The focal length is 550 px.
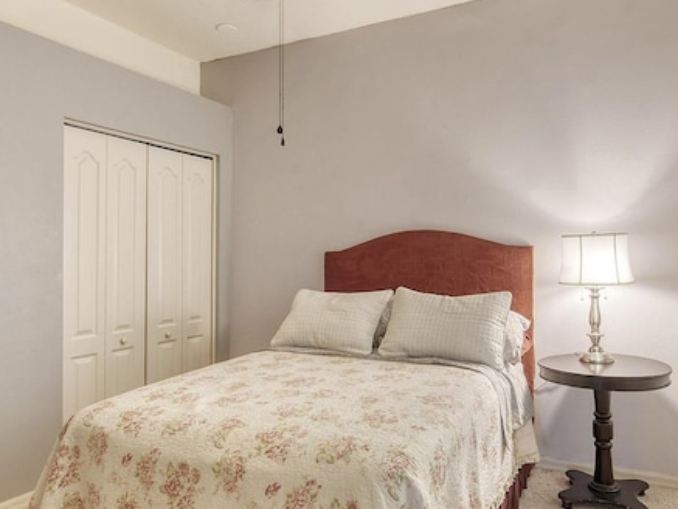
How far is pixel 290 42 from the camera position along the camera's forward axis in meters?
3.88

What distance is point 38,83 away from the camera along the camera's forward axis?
286cm

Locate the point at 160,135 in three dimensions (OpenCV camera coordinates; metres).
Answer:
(-1.12, -0.75, 3.54)

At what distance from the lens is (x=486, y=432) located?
6.70 feet

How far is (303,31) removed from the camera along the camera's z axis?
3.71m

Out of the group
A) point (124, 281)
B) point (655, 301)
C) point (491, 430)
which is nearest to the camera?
point (491, 430)

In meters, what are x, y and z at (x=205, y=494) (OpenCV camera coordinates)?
(-0.38, 0.69, 1.58)

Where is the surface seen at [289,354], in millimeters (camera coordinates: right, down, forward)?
(-258, 523, 2894)

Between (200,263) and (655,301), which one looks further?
(200,263)

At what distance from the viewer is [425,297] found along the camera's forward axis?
290 centimetres

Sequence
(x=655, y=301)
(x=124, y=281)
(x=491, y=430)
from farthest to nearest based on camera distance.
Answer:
(x=124, y=281) → (x=655, y=301) → (x=491, y=430)

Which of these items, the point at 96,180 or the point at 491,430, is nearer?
the point at 491,430

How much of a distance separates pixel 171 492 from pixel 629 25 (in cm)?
304

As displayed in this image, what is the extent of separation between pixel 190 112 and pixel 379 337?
79.5 inches

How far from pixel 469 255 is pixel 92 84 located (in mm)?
2332

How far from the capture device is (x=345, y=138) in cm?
369

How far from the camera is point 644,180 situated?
284 cm

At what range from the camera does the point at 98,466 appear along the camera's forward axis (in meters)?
1.76

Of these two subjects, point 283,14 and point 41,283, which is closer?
point 41,283

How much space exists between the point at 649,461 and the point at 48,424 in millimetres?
3145

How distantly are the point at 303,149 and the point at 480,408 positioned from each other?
92.4 inches

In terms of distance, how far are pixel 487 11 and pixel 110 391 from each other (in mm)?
3166

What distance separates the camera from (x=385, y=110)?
3560 millimetres
